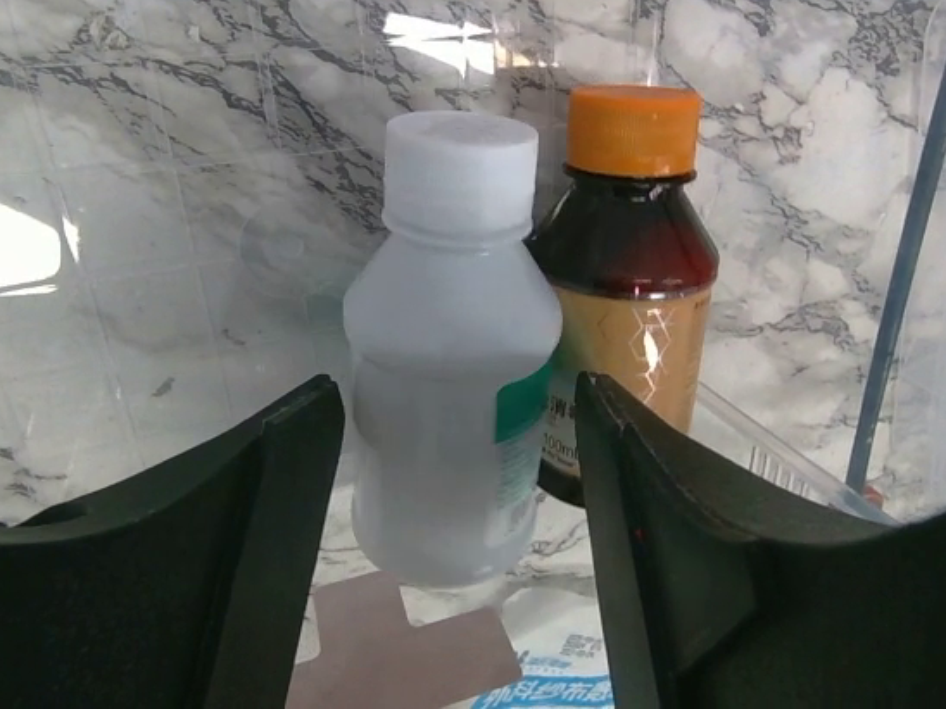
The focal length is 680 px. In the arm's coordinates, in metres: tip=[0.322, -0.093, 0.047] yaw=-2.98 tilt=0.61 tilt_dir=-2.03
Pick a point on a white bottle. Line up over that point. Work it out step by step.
White bottle: pixel (454, 319)
Where the gripper would land: (457, 388)
Error right in the picture ≈ -0.005 m
Error up in the picture ≈ 0.023 m
Picture right, in the arm's axes = (cos(yaw), sin(yaw)) = (cos(-2.98), sin(-2.98)) = (-0.987, -0.161)
Picture up, in the arm's axes = (-sin(yaw), cos(yaw)) = (0.161, -0.987)
Move = error right · picture right + error up · picture up = -0.005 · (-0.987, -0.161) + 0.023 · (0.161, -0.987) = (0.009, -0.022) m
Goal = tip + move = (0.322, -0.093) + (0.009, -0.022) = (0.331, -0.115) m
Length of the move = √(0.009² + (-0.022)²) = 0.024 m
Lined up to begin with (within 0.02 m)? 0.024 ≥ 0.02, so no
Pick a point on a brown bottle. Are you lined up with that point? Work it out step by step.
Brown bottle: pixel (624, 250)
Where the gripper would land: (457, 388)
Error right in the picture ≈ 0.035 m
Error up in the picture ≈ 0.030 m
Picture right, in the arm's axes = (cos(yaw), sin(yaw)) = (cos(-2.98), sin(-2.98)) = (-0.987, -0.161)
Picture up, in the arm's axes = (-sin(yaw), cos(yaw)) = (0.161, -0.987)
Move = error right · picture right + error up · picture up = 0.035 · (-0.987, -0.161) + 0.030 · (0.161, -0.987) = (-0.030, -0.035) m
Goal = tip + move = (0.322, -0.093) + (-0.030, -0.035) = (0.292, -0.128) m
Length of the move = √((-0.030)² + (-0.035)²) = 0.046 m
Lined up (within 0.02 m)? 0.046 ≥ 0.02, so no
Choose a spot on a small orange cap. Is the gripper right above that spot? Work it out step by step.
Small orange cap: pixel (627, 130)
Where the gripper would land: (457, 388)
Error right in the picture ≈ 0.037 m
Error up in the picture ≈ 0.054 m
Picture right, in the arm's axes = (cos(yaw), sin(yaw)) = (cos(-2.98), sin(-2.98)) = (-0.987, -0.161)
Picture up, in the arm's axes = (-sin(yaw), cos(yaw)) = (0.161, -0.987)
Move = error right · picture right + error up · picture up = 0.037 · (-0.987, -0.161) + 0.054 · (0.161, -0.987) = (-0.028, -0.059) m
Goal = tip + move = (0.322, -0.093) + (-0.028, -0.059) = (0.294, -0.152) m
Length of the move = √((-0.028)² + (-0.059)²) = 0.065 m
Lined up (within 0.02 m)? 0.065 ≥ 0.02, so no
